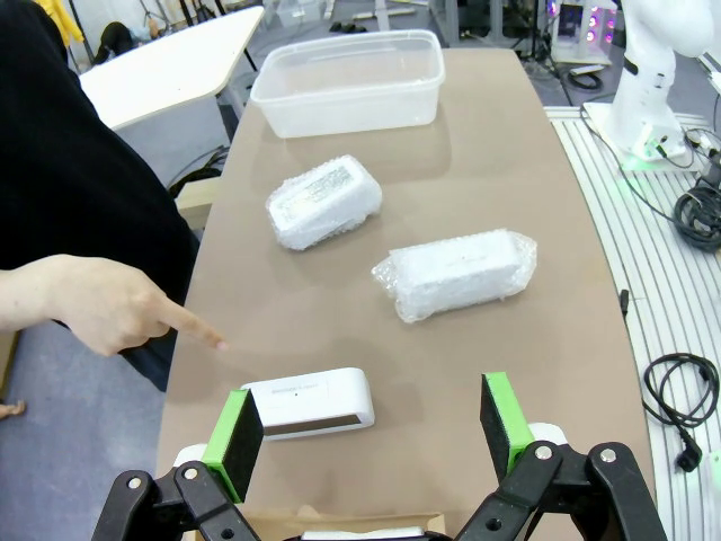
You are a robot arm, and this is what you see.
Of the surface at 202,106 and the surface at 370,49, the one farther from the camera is the surface at 202,106.
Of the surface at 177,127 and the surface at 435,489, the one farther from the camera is the surface at 177,127.
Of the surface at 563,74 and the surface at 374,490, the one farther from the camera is the surface at 563,74.
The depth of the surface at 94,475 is 1.33 m.
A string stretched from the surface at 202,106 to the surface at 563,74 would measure 2.41 m.
